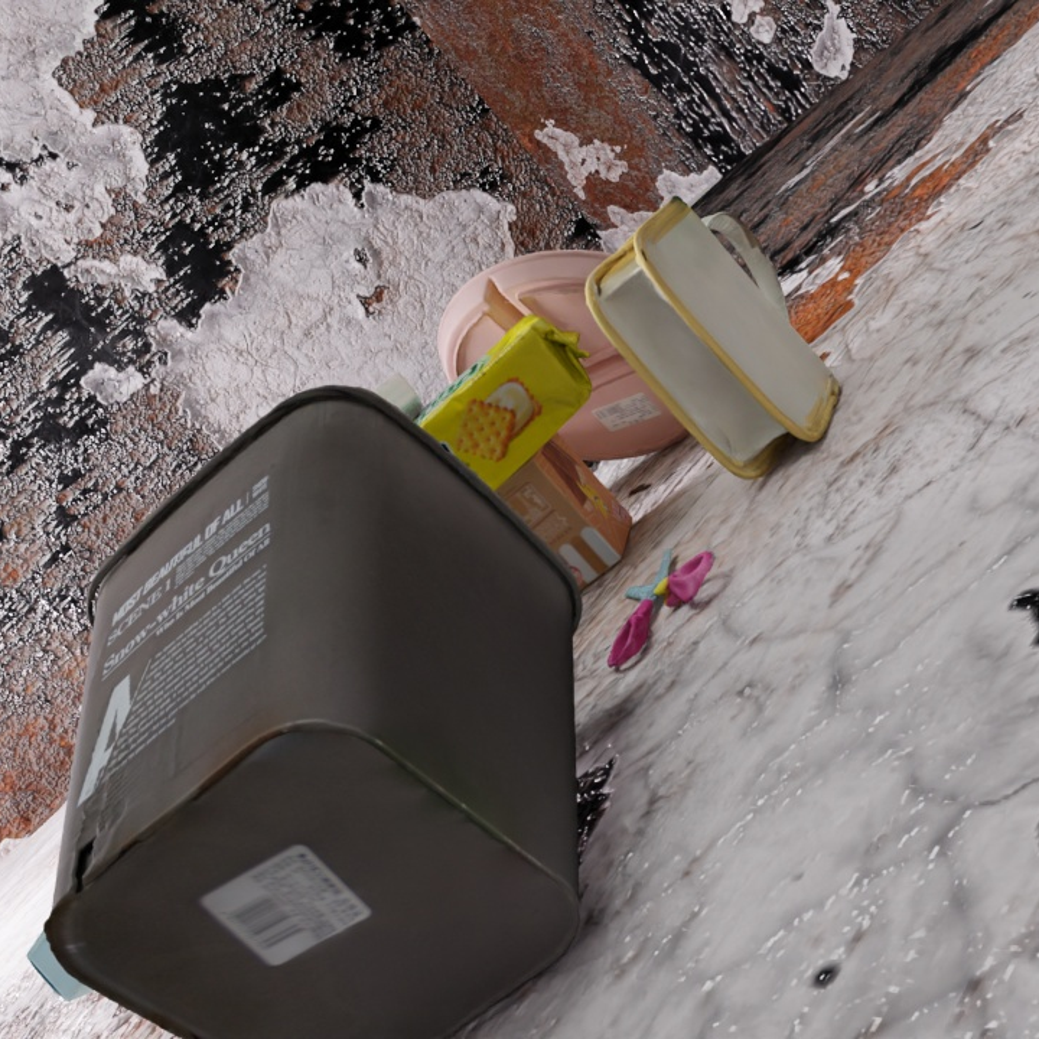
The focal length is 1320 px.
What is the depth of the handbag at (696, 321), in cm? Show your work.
Edge pixels: (643, 224), (816, 441)
Real size ~ 17.5 cm
Apparent size = sqrt((816 - 643)**2 + (441 - 224)**2) = 278 px
Depth = focal length * real size / apparent size = 1320 * 17.5 / 278 = 83.1 cm
